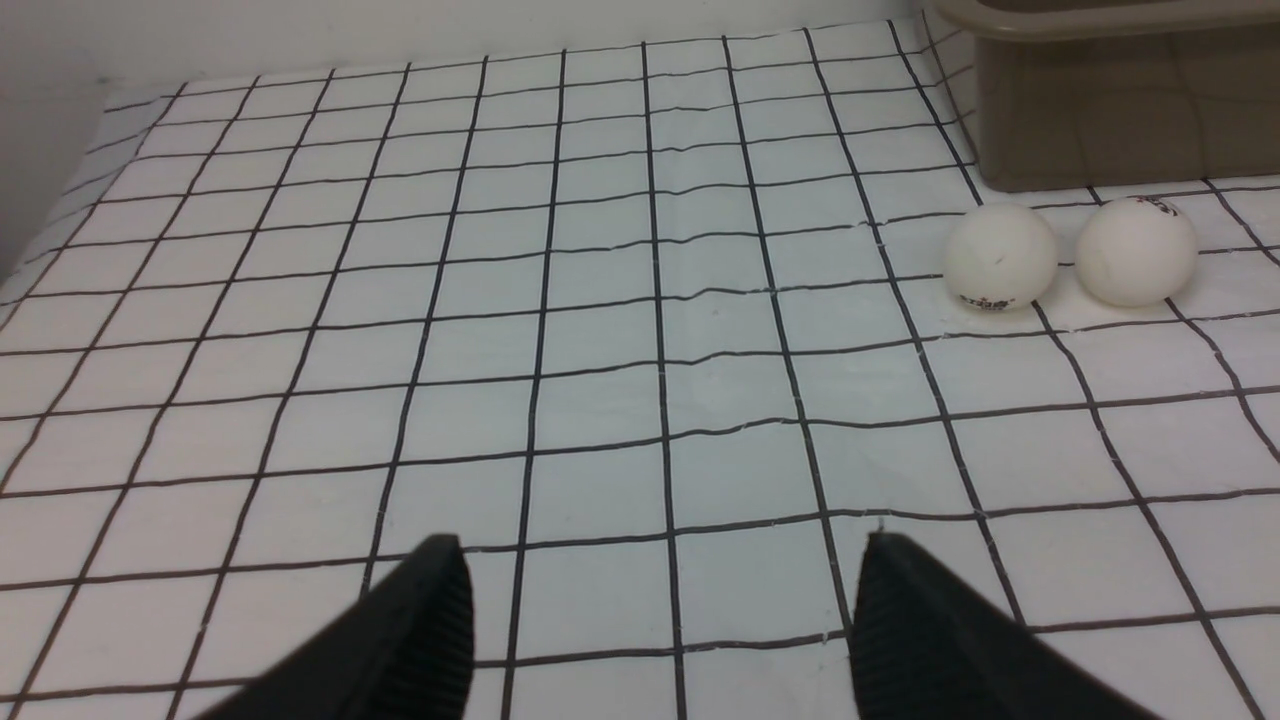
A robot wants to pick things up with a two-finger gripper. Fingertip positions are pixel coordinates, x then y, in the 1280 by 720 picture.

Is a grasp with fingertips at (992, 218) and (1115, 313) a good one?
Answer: No

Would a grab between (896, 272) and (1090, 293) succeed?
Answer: No

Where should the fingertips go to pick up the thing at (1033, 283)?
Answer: [[935, 236], [1054, 336]]

